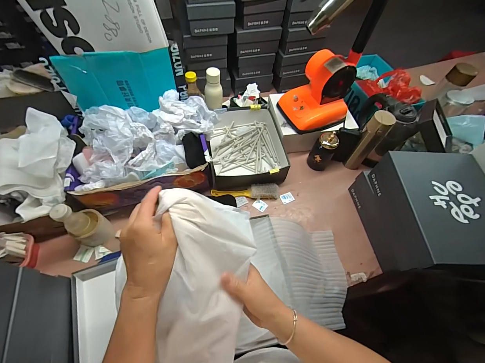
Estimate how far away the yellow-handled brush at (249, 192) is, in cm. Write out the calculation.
Edges: (211, 191), (278, 191)
Physical size across the line of sight ≈ 23.5 cm
Size in pixels = 278 - 211 = 67 px
Focal length ≈ 230 px
Depth = focal length · physical size / size in pixels = 230 · 23.5 / 67 = 80.7 cm
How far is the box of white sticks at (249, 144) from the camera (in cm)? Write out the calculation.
Edges: (245, 107), (245, 189)
Physical size across the line of sight ≈ 30.8 cm
Size in pixels = 189 - 107 = 82 px
Depth = focal length · physical size / size in pixels = 230 · 30.8 / 82 = 86.4 cm
